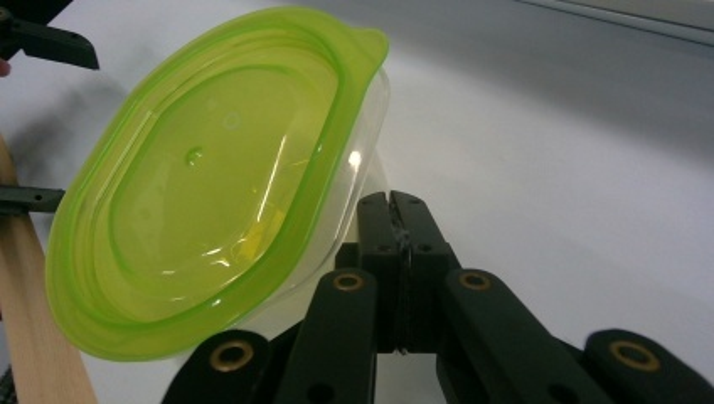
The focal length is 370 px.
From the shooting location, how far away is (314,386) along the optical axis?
0.048 metres

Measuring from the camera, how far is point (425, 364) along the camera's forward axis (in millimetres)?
116

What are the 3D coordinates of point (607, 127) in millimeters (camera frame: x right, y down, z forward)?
(87, -26, 127)

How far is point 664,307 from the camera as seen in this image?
10.0cm

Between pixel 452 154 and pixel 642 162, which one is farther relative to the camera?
pixel 452 154

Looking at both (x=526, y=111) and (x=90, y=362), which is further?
(x=90, y=362)

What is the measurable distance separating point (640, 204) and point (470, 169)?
54 mm

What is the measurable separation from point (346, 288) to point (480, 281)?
2.6 cm

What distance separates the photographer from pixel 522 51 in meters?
0.153

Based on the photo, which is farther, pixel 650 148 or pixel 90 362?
pixel 90 362

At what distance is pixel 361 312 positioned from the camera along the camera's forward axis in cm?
6.3

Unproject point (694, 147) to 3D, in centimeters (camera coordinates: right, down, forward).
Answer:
(10.6, -1.7, 11.4)

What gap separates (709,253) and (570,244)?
0.034m

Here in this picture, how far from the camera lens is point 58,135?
10.46 inches

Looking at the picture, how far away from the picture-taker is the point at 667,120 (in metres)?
0.120

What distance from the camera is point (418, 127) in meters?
0.156

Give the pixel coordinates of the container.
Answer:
[211, 180]

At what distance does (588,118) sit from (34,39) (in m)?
0.297
